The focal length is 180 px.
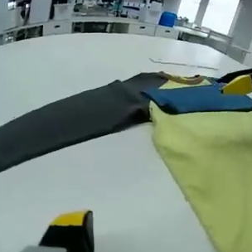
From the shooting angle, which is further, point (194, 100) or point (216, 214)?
point (194, 100)

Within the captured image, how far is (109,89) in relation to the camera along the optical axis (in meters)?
0.35

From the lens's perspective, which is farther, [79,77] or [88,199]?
[79,77]

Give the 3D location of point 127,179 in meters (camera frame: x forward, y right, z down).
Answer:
(0.188, 0.000, 0.058)

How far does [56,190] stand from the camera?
0.553 ft

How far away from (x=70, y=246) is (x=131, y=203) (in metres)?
0.10

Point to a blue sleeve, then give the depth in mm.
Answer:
(202, 99), 353 mm

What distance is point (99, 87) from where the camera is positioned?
35.6 centimetres

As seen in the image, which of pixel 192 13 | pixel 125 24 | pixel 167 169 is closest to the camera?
pixel 167 169

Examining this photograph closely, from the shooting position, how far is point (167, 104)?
308mm

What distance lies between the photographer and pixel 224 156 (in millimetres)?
220

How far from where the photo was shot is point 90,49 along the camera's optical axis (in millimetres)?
617

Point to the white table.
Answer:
[25, 70]

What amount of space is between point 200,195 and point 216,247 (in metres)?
0.06

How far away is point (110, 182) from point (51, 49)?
0.63 m

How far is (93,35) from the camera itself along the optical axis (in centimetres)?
88.9

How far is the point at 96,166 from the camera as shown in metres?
0.20

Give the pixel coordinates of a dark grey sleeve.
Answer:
(49, 128)

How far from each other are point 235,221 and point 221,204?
1.03 inches

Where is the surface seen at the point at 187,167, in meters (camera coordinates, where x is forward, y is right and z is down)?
(0.203, 0.075, 0.052)
